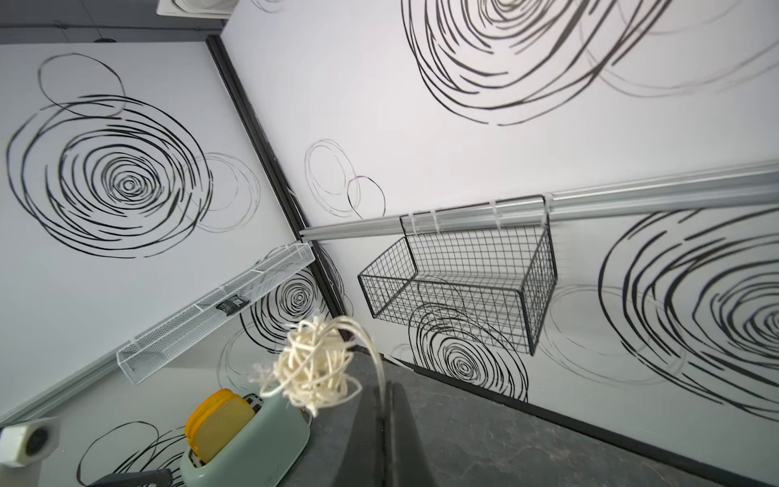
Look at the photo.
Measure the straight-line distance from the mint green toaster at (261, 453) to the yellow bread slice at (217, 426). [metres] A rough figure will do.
0.11m
